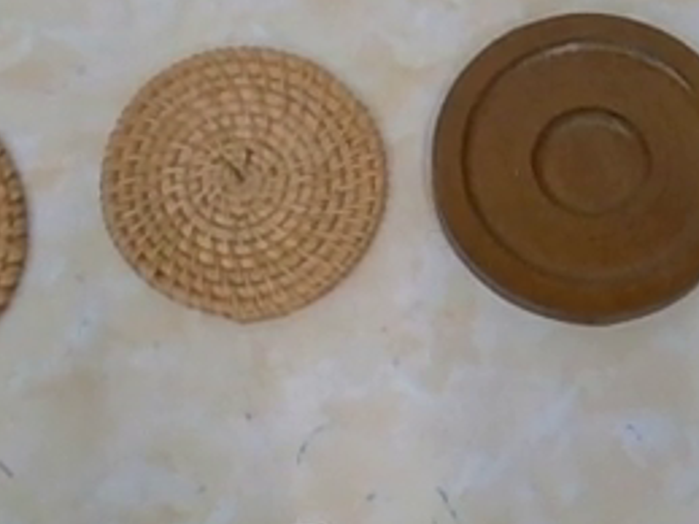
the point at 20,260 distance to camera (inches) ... 14.7
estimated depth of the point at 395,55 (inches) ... 15.4
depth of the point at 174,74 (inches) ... 15.4
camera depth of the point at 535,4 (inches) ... 15.5
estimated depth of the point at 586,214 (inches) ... 14.2
